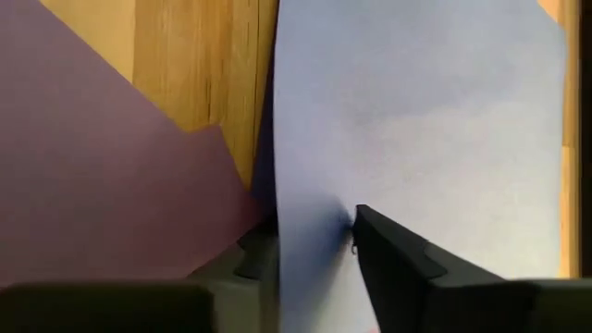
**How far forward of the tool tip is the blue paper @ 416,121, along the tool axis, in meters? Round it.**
The blue paper @ 416,121: 0.06 m.

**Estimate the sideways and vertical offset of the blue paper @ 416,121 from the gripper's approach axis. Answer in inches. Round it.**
The gripper should go 2 in right and 1 in up.

